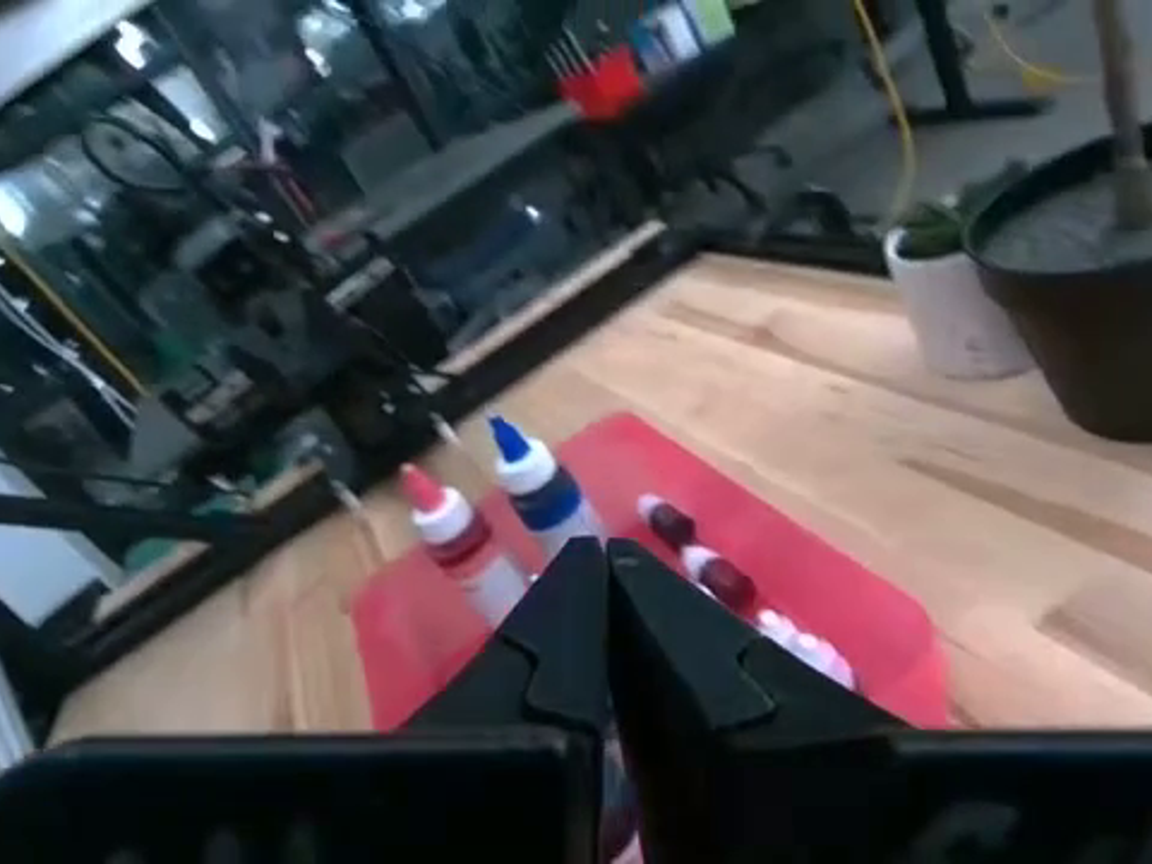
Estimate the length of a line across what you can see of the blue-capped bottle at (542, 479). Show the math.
Physical span ≈ 3.1 cm
Endpoints: (511, 500), (563, 466)
Span in pixels = √((563 - 511)² + (500 - 466)²) = 62 px
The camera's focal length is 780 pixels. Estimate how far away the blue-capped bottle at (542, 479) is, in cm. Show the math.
Depth = focal length · physical span / span in pixels = 780 · 3.1 / 62 = 39.0 cm
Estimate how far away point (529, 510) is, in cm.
39.1
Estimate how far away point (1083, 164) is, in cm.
35.3
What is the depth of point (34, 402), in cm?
297.1
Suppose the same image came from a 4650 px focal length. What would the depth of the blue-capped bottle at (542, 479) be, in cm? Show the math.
Depth = focal length · physical span / span in pixels = 4650 · 3.1 / 62 = 232.5 cm
